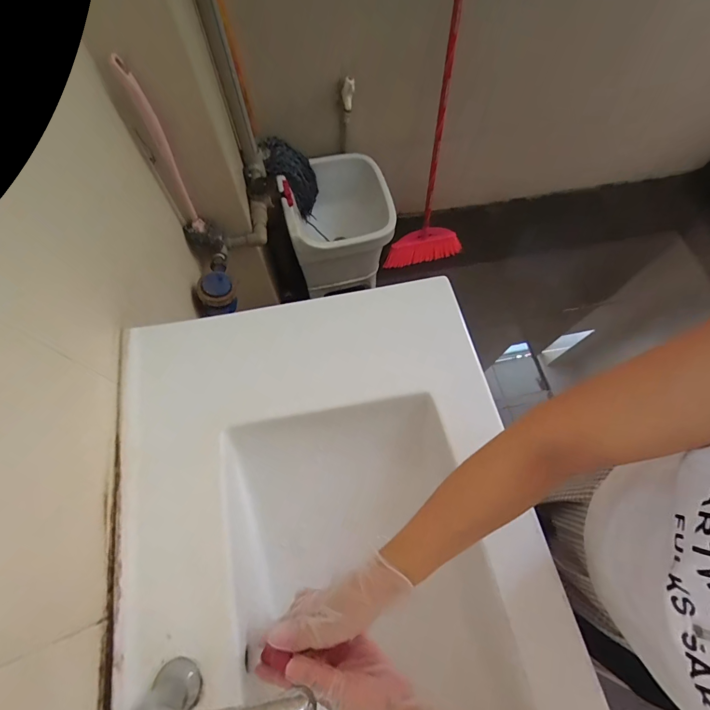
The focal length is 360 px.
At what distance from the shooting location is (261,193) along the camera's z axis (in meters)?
0.926

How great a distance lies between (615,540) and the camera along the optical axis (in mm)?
339

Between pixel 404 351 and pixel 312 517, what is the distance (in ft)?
0.899

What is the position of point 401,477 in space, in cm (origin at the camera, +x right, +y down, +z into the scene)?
(6.4, 16.7, 49.3)

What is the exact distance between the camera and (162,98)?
23.99 inches

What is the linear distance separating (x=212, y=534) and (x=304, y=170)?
1000 mm

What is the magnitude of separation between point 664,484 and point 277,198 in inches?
39.06

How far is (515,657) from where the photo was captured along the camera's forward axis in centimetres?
39.4

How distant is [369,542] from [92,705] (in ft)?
1.014

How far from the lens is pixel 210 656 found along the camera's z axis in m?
0.362

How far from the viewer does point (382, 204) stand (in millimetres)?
1189

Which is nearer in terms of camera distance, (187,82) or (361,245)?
(187,82)

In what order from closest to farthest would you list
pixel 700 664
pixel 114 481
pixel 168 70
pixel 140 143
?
pixel 700 664 < pixel 114 481 < pixel 168 70 < pixel 140 143

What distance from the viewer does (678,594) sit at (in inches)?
8.63

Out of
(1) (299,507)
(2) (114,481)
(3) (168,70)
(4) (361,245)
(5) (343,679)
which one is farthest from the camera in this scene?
(4) (361,245)

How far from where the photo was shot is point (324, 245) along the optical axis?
1047 mm

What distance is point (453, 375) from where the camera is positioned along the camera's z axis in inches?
22.12

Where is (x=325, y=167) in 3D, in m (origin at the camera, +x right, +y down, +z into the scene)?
(-0.099, -0.625, 1.199)

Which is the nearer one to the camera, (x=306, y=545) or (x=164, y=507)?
(x=164, y=507)

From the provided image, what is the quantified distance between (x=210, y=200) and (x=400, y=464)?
2.196ft

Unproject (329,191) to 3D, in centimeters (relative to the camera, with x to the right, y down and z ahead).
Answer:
(-9.1, -57.5, 126.8)

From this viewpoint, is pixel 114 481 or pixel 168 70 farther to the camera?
pixel 168 70

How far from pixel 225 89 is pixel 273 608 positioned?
95.7 cm
